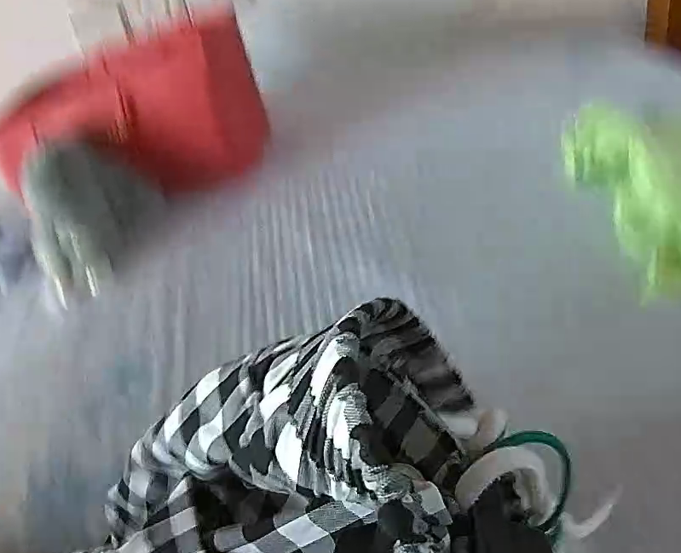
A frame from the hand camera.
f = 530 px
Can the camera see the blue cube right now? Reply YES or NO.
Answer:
NO
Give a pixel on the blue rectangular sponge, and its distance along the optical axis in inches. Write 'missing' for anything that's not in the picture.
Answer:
missing
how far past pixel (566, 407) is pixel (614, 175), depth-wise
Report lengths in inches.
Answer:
3.7in
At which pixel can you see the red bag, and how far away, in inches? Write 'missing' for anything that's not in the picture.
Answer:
(136, 110), 16.4in
